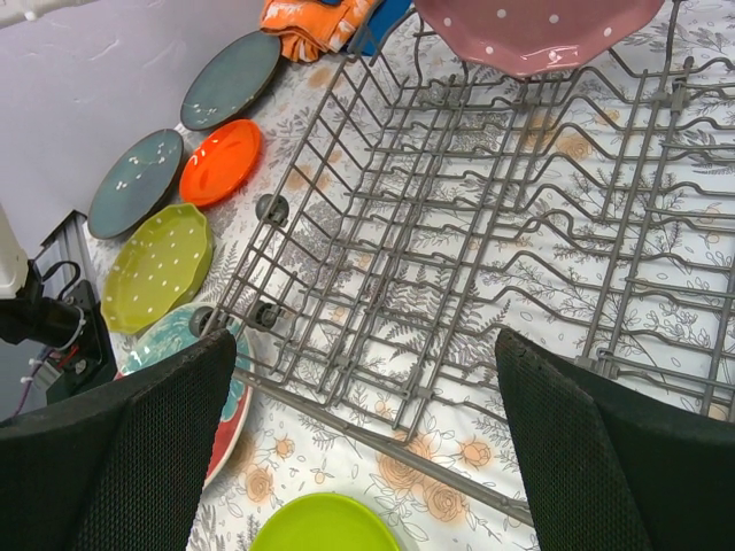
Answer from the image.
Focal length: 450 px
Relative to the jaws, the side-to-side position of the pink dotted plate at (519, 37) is 12.3 cm right.
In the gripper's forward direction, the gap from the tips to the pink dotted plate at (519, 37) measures 30.3 cm.
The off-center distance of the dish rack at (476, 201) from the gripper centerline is 10.0 cm right.
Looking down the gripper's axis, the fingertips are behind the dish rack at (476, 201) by 24.2 cm.
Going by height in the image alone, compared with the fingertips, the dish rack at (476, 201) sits higher.
